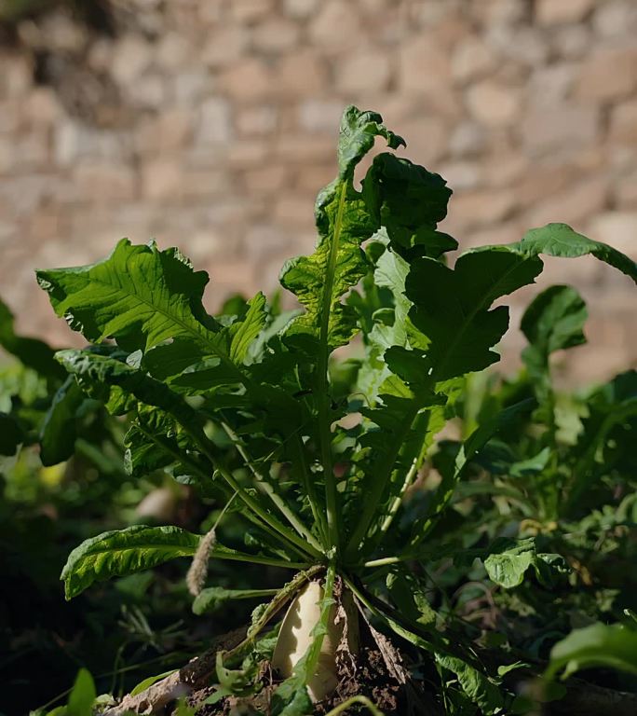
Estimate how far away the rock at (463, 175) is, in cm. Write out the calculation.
Opposite edges: (439, 174), (481, 174)
True span ≈ 17.6 cm
Span in pixels = 481 − 439 = 42 px
Focal length ≈ 910 px
Depth = focal length × true span ÷ span in pixels = 910 × 17.6 ÷ 42 = 381.3 cm
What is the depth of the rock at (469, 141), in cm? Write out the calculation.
Opposite edges: (449, 141), (486, 141)
True span ≈ 15.4 cm
Span in pixels = 486 − 449 = 37 px
Depth = focal length × true span ÷ span in pixels = 910 × 15.4 ÷ 37 = 378.8 cm
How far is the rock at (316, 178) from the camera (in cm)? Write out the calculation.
Opposite edges: (297, 180), (333, 180)
True span ≈ 16.4 cm
Span in pixels = 333 − 297 = 36 px
Depth = focal length × true span ÷ span in pixels = 910 × 16.4 ÷ 36 = 414.6 cm
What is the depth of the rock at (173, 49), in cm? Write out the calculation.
Opposite edges: (172, 33), (172, 70)
True span ≈ 17.6 cm
Span in pixels = 70 − 33 = 37 px
Depth = focal length × true span ÷ span in pixels = 910 × 17.6 ÷ 37 = 432.9 cm
